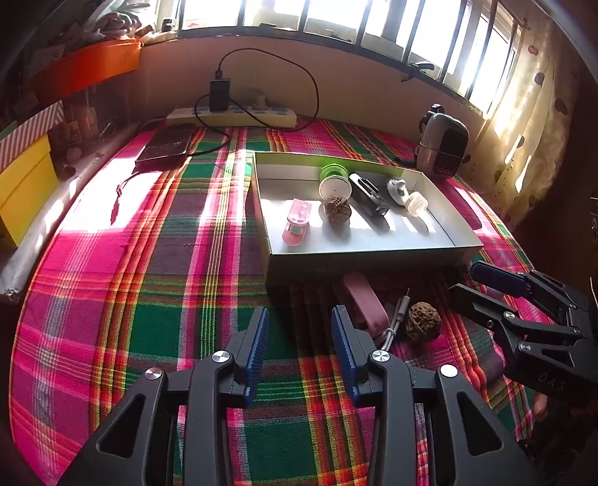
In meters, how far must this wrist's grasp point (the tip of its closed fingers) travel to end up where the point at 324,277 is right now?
0.04

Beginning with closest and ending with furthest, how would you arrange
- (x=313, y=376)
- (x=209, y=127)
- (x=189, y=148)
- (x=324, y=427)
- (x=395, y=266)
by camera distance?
(x=324, y=427), (x=313, y=376), (x=395, y=266), (x=189, y=148), (x=209, y=127)

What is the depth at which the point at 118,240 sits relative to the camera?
163 mm

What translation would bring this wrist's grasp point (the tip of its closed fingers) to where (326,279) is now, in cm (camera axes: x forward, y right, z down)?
(3.9, 2.1, -1.6)

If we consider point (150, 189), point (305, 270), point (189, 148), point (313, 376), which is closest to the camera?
point (313, 376)

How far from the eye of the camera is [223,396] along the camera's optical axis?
0.06m

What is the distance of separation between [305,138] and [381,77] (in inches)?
12.38

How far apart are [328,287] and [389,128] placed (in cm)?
58.0

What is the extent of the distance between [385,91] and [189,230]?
581 mm

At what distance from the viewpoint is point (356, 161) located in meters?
0.26

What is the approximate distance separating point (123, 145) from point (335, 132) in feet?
1.42

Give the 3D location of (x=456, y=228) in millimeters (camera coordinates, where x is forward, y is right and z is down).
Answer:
(241, 199, -32)

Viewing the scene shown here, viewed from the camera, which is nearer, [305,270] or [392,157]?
[305,270]

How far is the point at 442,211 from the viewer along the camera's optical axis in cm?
26.3

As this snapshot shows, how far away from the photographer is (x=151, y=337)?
0.398 ft

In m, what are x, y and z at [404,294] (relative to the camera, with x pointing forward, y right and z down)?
(0.181, 0.090, 0.035)

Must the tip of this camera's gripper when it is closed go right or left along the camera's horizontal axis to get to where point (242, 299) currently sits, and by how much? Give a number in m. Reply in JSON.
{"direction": "left", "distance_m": 0.039}

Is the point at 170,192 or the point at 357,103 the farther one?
the point at 357,103

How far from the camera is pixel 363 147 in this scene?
409 mm

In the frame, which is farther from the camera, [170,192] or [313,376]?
[170,192]

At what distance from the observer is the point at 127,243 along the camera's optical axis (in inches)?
6.44

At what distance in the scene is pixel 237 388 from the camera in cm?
6.6

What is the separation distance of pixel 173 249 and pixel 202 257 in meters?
0.03

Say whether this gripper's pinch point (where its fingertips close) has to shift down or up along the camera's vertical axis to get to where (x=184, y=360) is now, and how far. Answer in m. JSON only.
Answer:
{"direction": "down", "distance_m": 0.031}

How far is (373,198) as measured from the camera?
0.23m

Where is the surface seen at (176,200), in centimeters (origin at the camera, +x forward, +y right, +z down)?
(21.1, -12.8, -5.5)
